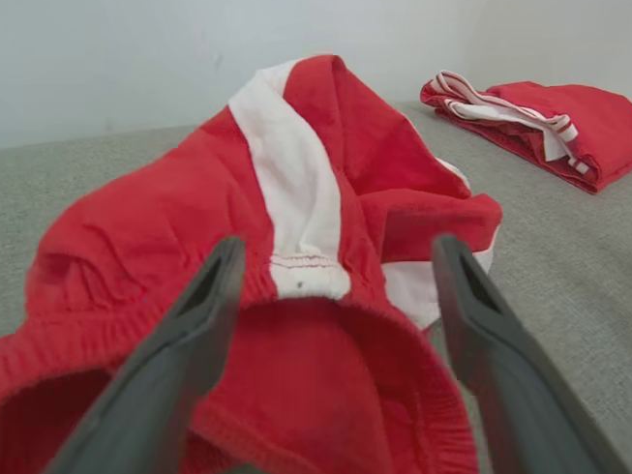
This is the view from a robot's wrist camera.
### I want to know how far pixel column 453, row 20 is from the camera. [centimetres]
~59.8 cm

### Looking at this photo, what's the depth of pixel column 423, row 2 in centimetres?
~57.5 cm

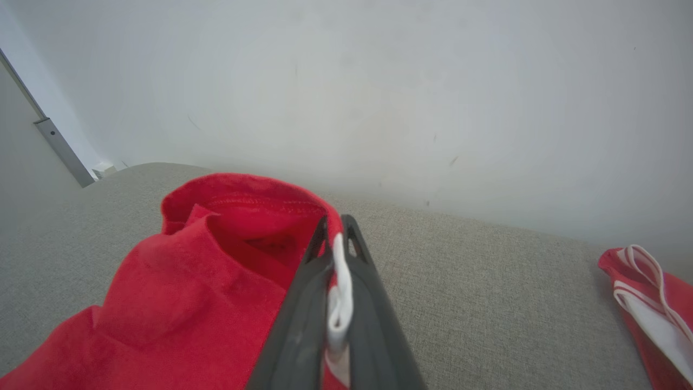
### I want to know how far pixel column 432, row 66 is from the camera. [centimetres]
~33.3 cm

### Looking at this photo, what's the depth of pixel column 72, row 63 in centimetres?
~62.6 cm

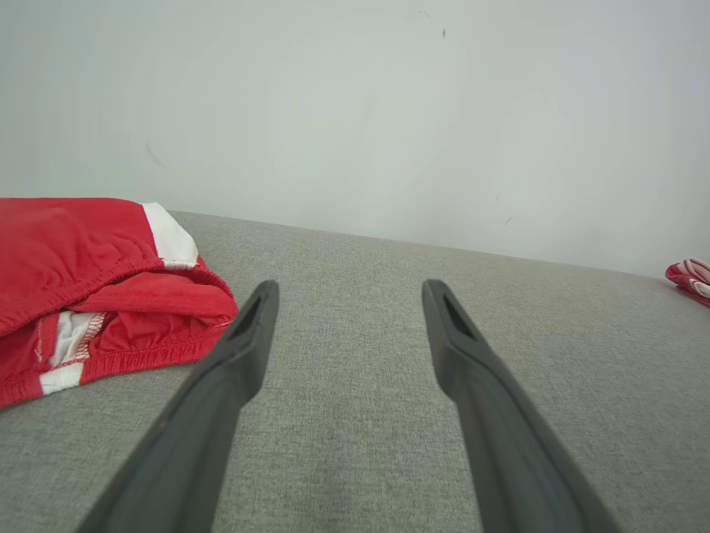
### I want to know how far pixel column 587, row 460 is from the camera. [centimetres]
~19.4 cm

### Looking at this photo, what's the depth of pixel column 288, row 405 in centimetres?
~19.1 cm

